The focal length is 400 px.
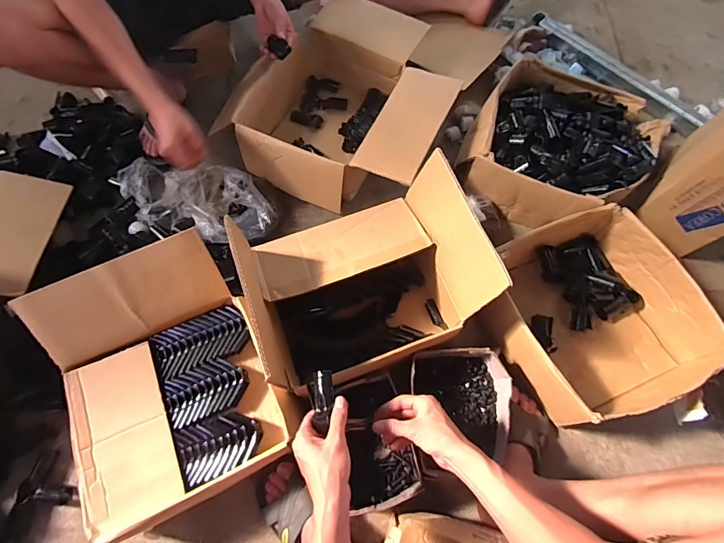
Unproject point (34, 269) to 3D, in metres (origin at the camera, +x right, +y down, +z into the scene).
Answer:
(-0.645, -0.004, 0.789)

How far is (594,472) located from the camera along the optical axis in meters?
0.71

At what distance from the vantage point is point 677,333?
75.0 centimetres

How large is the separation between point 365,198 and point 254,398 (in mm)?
509

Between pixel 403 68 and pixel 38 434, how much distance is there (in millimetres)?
1043

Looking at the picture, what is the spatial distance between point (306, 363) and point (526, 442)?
1.346ft

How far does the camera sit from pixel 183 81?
1.03 meters

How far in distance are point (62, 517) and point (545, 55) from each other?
1.44 m

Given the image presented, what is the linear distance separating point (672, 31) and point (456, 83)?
694 millimetres

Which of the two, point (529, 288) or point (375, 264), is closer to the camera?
point (375, 264)

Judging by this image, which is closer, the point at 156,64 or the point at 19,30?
the point at 19,30

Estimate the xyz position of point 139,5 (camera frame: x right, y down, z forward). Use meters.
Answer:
(-0.494, -0.590, 0.891)

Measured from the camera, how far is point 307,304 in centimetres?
86.1

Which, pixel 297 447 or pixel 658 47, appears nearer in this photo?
pixel 297 447

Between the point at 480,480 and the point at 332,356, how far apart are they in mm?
359

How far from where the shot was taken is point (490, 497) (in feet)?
1.57

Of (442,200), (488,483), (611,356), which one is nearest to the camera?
(488,483)

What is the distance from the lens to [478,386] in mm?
749

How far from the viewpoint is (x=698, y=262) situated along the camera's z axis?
86.5cm

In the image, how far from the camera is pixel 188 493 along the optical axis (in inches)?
24.16

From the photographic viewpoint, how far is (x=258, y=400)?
2.292 ft

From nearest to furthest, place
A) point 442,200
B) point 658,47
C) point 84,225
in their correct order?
point 442,200, point 84,225, point 658,47

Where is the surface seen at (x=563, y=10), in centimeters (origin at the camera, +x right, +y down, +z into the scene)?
(58.7, -75.8, 116.6)
